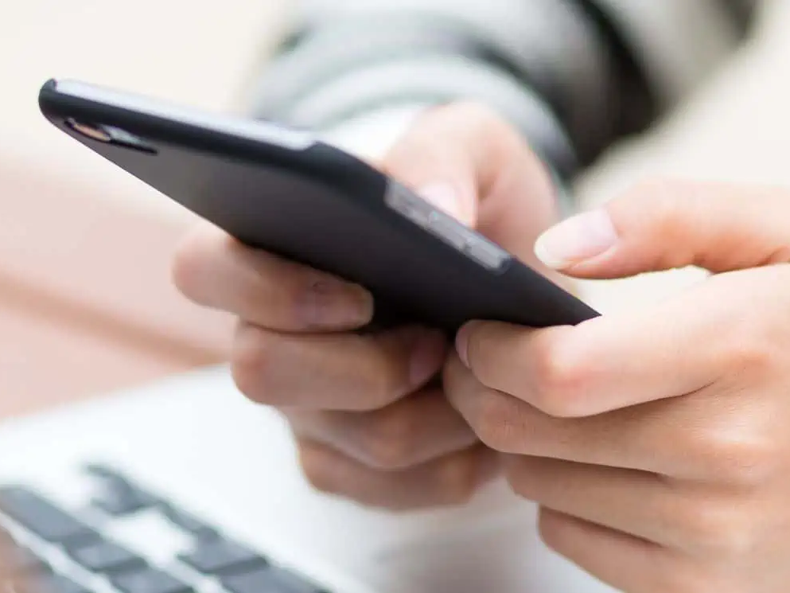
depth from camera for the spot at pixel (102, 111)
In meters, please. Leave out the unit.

0.367

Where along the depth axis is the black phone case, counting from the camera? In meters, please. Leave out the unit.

0.372

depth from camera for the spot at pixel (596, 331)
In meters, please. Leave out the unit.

0.407

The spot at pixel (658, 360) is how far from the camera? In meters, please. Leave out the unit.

0.408

